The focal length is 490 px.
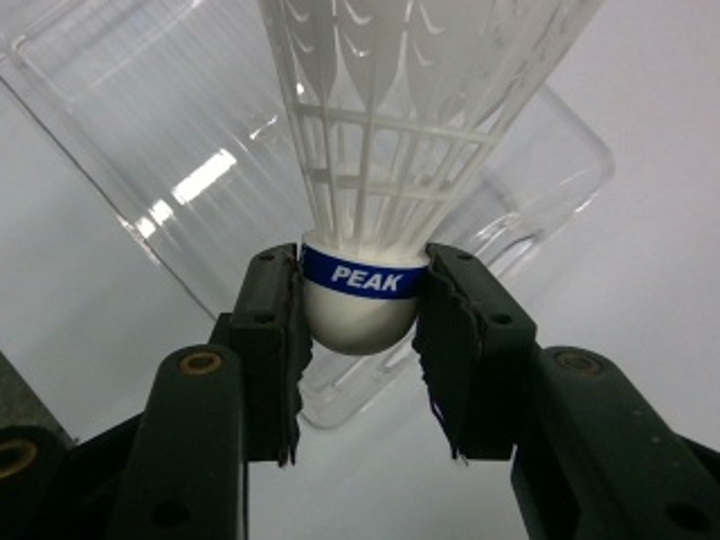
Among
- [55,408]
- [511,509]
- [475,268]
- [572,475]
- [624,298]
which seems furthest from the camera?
[624,298]

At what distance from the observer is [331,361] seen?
25.0 cm

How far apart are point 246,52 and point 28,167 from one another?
12.9cm

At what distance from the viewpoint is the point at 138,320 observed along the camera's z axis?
0.780 feet

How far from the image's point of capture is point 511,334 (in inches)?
3.01

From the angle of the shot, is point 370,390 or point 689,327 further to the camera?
point 689,327

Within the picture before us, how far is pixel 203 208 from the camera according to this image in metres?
0.248

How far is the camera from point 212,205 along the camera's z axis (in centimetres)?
24.8

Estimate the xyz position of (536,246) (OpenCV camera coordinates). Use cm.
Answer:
(9.4, -1.3, 27.1)

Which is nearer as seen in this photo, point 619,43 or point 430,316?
point 430,316

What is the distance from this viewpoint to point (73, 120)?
0.795ft

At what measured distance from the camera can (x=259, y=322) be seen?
7.9cm

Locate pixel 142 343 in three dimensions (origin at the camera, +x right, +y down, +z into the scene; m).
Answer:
(-0.110, 0.037, 0.237)

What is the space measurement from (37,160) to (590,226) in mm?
296

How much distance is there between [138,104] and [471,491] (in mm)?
265

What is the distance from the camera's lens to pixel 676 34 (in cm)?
29.6

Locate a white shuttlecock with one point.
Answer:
[394, 145]
